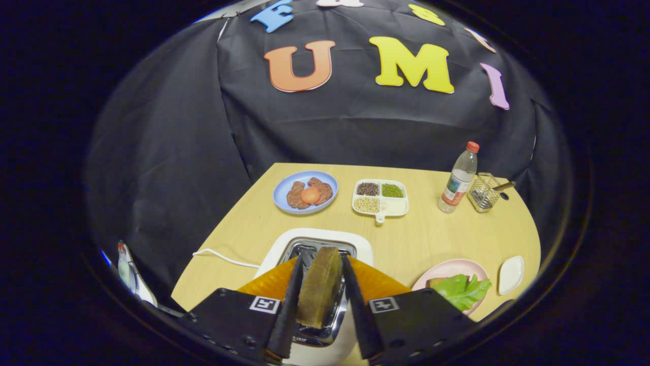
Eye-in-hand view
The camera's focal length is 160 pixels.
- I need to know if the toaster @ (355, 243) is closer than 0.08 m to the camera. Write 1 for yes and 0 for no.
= 0
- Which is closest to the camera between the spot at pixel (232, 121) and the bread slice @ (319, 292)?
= bread slice @ (319, 292)
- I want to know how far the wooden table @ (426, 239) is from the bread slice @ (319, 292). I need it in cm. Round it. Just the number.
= 34
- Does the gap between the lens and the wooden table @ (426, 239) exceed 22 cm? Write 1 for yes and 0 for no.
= 1
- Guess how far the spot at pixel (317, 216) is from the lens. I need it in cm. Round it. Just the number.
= 42
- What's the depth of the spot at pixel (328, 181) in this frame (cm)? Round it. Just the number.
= 51
